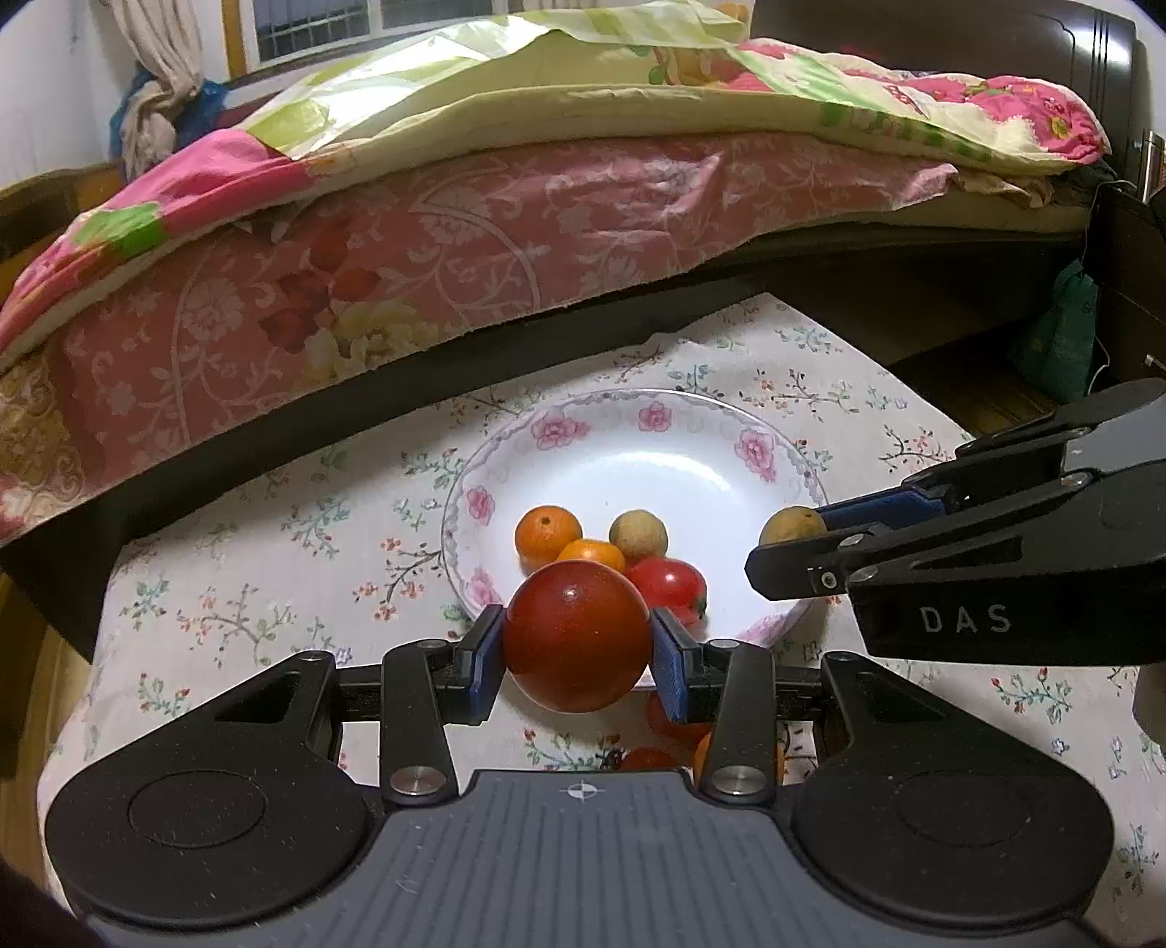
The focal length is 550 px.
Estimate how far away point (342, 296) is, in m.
0.295
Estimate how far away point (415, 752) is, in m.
0.067
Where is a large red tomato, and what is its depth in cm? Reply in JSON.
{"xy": [576, 633], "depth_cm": 12.5}
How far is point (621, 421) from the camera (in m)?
0.314
